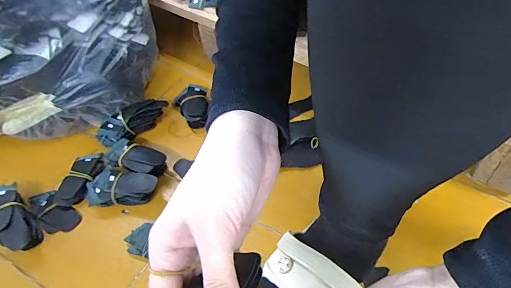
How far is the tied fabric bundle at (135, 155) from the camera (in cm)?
54.5
